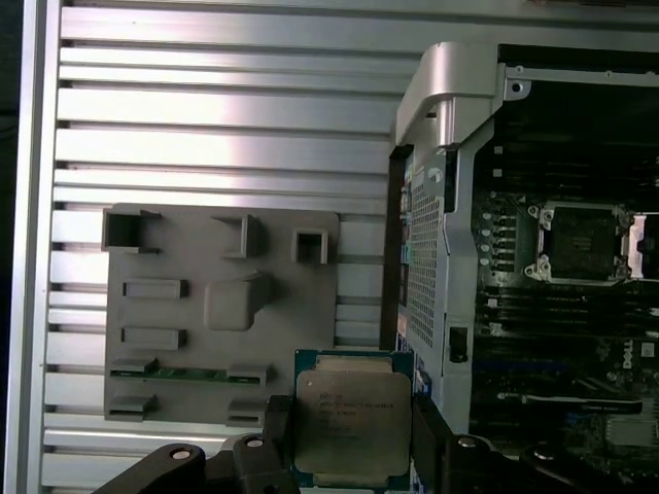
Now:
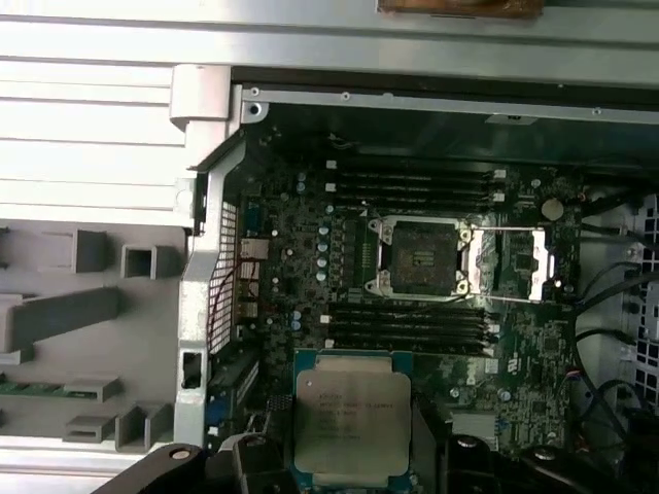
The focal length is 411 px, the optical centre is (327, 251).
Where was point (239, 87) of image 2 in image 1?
[503, 65]
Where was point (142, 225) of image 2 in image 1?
[297, 211]
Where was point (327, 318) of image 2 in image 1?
[495, 302]
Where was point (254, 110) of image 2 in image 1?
[516, 88]
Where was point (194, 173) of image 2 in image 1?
[444, 150]
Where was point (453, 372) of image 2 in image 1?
[610, 355]
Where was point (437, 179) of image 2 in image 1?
[595, 166]
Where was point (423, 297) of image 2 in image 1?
[581, 282]
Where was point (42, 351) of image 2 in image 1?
[196, 337]
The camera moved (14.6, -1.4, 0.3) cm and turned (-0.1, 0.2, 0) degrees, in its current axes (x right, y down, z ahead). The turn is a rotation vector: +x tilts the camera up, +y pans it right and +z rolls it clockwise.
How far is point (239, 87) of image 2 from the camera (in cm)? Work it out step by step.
Match in image 1: (503, 65)
Lens distortion: small
Without the rotation = (503, 65) rotated by (0.1, -0.2, 0) degrees = (501, 64)
Disparity in x = 501 - 239 = 262 px
Pixels from centre = 501 - 327 = 174 px
Depth = (focal length * move right - pixels from centre * move ahead) / disparity = (411 * 14.6 - 174 * 0.3) / 262 = (6000.6 - 52.2) / 262 = 5948.4 / 262 = 22.7 cm
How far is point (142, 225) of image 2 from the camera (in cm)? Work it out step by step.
Match in image 1: (297, 211)
Lens distortion: small
Without the rotation = (297, 211) rotated by (0.1, -0.2, 0) degrees = (296, 210)
Disparity in x = 296 - 142 = 154 px
Pixels from centre = 296 - 327 = -31 px
Depth = (focal length * move right - pixels from centre * move ahead) / disparity = (411 * 14.6 - (-31) * 0.3) / 154 = (6000.6 - (-9.3)) / 154 = 6009.9 / 154 = 39.0 cm
